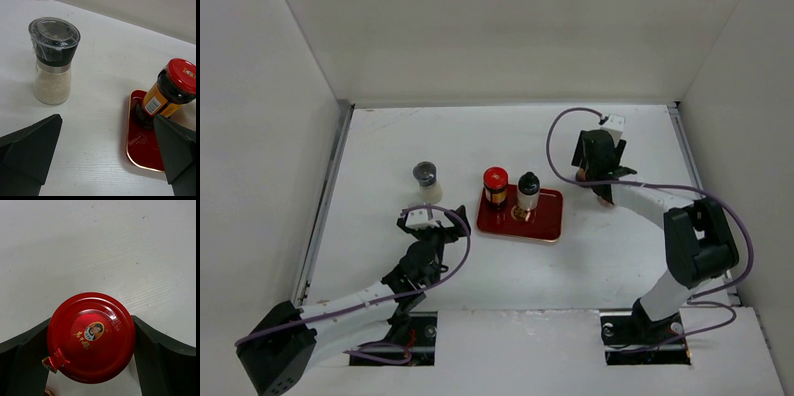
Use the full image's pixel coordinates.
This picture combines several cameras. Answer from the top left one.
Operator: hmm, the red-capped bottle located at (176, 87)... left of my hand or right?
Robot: Right
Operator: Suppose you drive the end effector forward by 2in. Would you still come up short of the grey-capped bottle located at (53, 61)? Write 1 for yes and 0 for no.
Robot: 1
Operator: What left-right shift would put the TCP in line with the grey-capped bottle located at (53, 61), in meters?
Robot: Left 0.071m
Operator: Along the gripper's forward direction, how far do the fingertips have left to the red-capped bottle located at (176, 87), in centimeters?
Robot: 7.2cm
